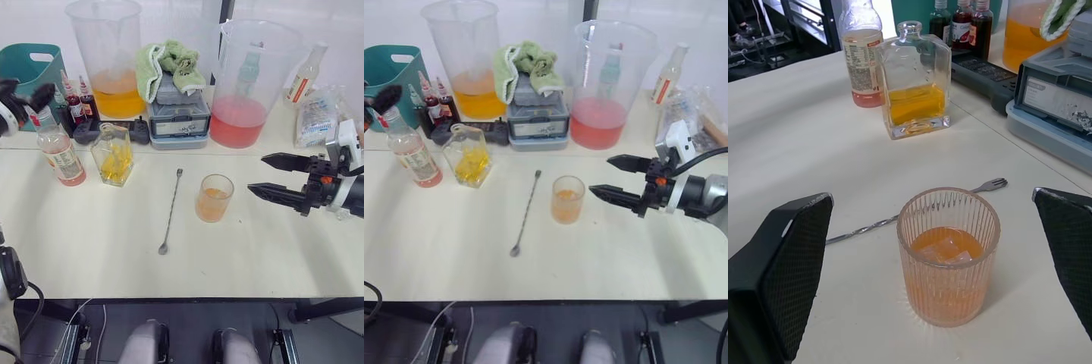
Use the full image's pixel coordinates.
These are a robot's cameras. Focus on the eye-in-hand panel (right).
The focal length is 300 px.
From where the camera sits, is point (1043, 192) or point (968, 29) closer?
point (1043, 192)

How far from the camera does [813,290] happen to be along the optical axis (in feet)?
0.267

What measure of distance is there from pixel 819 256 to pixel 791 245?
2.1 cm

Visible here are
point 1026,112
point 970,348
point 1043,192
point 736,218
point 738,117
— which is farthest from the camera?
point 738,117

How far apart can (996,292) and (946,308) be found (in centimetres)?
6.7

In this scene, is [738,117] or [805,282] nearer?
[805,282]

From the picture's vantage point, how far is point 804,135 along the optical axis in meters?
0.433

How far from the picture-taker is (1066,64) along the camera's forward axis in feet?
1.153

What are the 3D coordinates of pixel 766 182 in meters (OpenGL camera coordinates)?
(-0.178, -0.001, -0.365)

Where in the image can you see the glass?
(949,254)

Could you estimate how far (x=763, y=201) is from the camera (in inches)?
13.48

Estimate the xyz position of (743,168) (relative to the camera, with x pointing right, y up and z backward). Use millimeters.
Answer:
(-220, 18, -387)

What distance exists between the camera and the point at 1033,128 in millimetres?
372

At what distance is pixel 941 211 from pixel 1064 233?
14.4 cm

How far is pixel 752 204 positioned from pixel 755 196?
1.2cm

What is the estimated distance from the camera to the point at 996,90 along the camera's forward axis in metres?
0.434

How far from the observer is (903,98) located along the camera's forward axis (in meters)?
0.390

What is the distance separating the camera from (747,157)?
40.4cm
